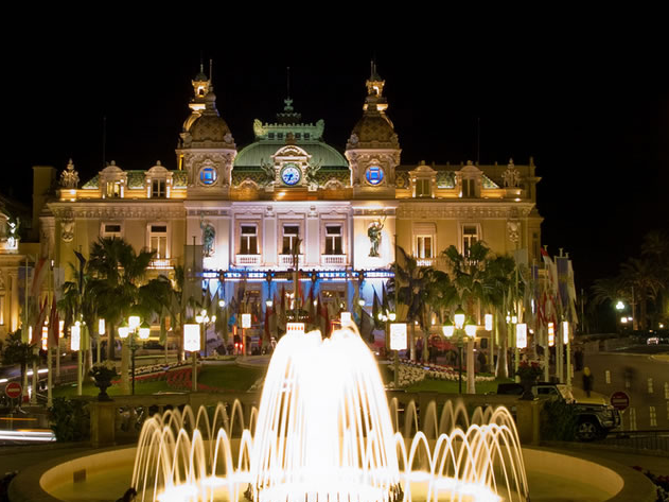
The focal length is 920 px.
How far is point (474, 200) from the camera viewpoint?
7554 cm

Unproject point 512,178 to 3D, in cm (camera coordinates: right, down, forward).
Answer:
(1479, -599, 7771)

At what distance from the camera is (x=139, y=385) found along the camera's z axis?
44.7 m

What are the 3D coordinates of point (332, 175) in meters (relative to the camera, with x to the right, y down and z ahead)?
(-0.19, -6.25, 76.66)

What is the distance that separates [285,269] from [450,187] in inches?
600

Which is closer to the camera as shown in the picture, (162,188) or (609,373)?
(609,373)

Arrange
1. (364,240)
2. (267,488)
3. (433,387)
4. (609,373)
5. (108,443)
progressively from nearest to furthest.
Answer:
(267,488) < (108,443) < (433,387) < (609,373) < (364,240)

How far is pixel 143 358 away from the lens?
56.2 m

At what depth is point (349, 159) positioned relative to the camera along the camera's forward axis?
74696 mm

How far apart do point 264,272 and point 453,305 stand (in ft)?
80.6

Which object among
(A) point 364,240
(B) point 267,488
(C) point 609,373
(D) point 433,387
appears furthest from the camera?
(A) point 364,240

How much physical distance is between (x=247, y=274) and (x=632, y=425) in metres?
42.5

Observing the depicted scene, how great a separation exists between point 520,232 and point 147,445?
60.2 meters

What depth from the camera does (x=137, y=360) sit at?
54.5 metres

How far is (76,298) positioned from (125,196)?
31.9m

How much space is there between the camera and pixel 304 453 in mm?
19071

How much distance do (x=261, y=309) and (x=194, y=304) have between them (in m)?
27.6

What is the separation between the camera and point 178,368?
4588 centimetres

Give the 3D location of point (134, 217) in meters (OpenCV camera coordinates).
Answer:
(-16.67, -2.83, 75.84)

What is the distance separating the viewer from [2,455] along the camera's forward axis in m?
21.6

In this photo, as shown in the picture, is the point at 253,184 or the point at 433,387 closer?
the point at 433,387

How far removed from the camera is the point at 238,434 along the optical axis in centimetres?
2363

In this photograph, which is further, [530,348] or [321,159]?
[321,159]
